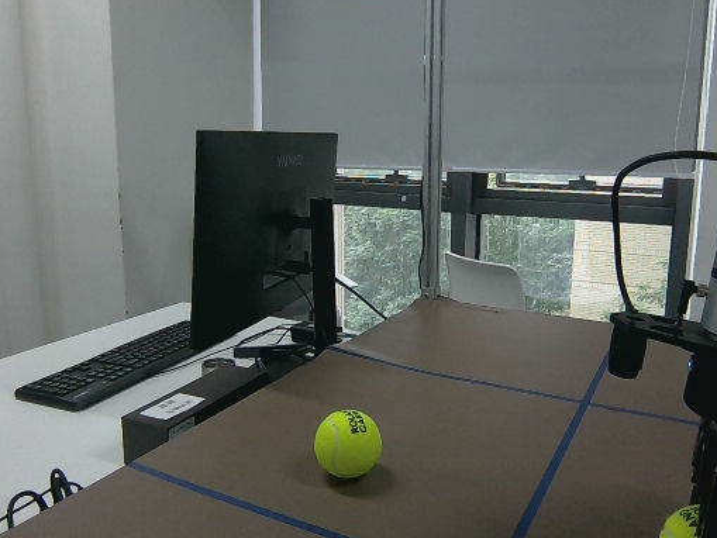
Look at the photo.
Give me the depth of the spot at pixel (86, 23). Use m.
Estimated at 2.14 meters.
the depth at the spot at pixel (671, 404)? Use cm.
Looks like 85 centimeters.
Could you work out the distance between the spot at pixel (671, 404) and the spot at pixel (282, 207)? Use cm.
I get 68 centimeters.
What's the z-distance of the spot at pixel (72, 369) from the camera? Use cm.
Approximately 122 centimeters.
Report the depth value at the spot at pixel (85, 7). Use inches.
Roughly 84 inches.
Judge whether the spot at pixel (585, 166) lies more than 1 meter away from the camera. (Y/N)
Y
